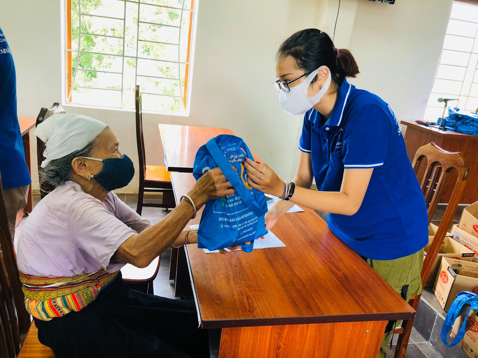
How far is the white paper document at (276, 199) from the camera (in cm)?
182.4
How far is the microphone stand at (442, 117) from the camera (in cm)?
428.9
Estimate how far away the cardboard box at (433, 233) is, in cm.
254.7
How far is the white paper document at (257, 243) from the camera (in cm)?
144.8
